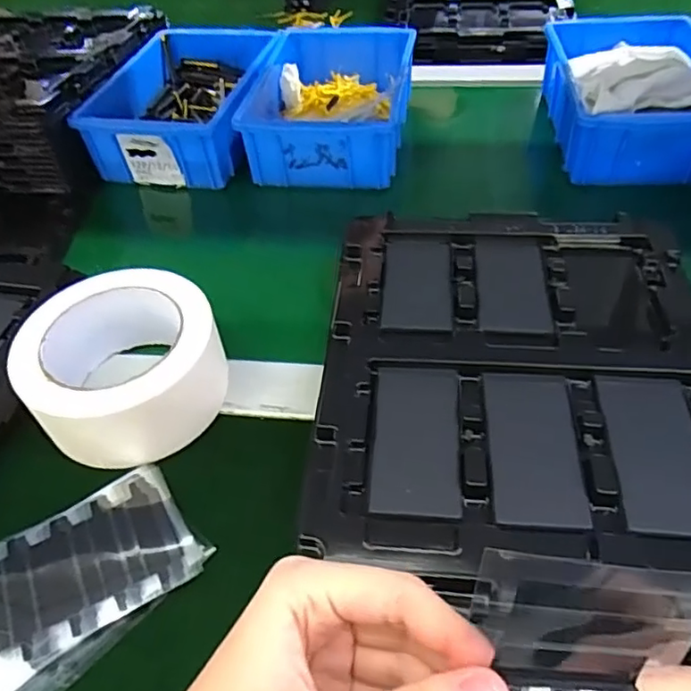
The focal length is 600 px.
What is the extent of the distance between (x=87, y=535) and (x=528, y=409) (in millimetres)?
242

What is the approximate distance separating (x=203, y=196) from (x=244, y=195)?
39 millimetres

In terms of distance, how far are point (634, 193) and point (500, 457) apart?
0.35m

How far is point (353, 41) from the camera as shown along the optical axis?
0.62 metres

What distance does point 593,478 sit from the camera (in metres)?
0.28

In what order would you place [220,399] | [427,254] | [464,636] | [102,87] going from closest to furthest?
[464,636] → [220,399] → [427,254] → [102,87]

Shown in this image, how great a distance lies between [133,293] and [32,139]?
8.25 inches

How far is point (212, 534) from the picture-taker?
32.0 cm

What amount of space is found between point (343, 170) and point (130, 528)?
0.34 metres

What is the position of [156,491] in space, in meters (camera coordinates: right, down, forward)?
(-0.104, 0.080, 0.330)

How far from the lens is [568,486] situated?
286 mm

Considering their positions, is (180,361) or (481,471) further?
(180,361)

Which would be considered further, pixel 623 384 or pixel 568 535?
pixel 623 384

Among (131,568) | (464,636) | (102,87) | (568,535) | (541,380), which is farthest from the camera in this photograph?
(102,87)

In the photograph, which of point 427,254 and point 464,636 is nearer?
point 464,636

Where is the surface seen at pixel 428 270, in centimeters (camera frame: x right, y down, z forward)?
(5.6, -5.0, 40.0)

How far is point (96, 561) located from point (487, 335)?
0.805ft

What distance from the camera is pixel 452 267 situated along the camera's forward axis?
40.1cm

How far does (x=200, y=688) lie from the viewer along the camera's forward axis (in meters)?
0.19

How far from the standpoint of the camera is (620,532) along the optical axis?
0.27 m

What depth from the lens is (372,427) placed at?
1.040 feet

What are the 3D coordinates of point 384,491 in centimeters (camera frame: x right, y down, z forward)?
(1.9, 7.1, 29.3)

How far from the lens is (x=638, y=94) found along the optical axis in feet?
1.58
